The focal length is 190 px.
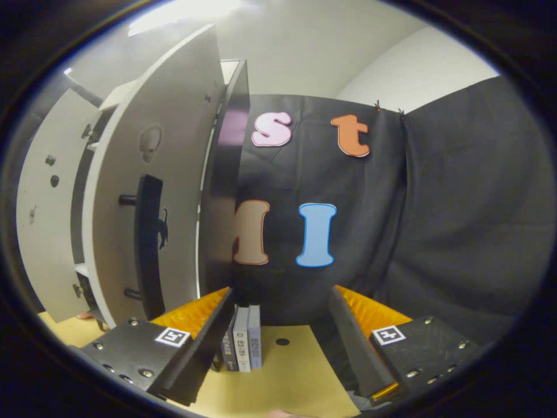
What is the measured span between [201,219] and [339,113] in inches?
36.57

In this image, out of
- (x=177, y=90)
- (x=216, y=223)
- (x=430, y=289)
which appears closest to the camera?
(x=177, y=90)

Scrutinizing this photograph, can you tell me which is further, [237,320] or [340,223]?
[340,223]

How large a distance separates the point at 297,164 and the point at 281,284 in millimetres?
636

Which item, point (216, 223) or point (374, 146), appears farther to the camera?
point (374, 146)

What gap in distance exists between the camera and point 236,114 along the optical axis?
1.567ft

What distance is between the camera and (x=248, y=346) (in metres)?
0.399

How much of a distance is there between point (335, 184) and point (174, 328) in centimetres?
83.4

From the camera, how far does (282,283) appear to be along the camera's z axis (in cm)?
79.9

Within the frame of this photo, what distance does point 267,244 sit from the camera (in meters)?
0.807

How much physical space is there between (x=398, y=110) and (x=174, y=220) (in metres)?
1.341

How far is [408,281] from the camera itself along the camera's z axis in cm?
66.0

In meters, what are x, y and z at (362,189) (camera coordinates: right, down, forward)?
(0.395, -0.106, 0.809)

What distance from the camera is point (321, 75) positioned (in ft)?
5.382

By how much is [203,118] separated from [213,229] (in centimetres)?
28.1

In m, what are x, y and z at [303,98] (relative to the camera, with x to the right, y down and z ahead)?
(0.135, -0.711, 0.873)

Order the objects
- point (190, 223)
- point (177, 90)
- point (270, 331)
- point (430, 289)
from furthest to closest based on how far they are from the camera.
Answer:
point (270, 331), point (430, 289), point (190, 223), point (177, 90)

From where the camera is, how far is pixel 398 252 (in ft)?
2.524

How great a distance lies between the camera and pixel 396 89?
0.892 metres

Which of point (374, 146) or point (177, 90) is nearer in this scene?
point (177, 90)

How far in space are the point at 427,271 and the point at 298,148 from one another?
87.9 cm

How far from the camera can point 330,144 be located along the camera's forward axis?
83.0 cm

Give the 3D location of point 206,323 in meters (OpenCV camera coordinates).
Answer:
(-0.044, 0.077, 0.086)
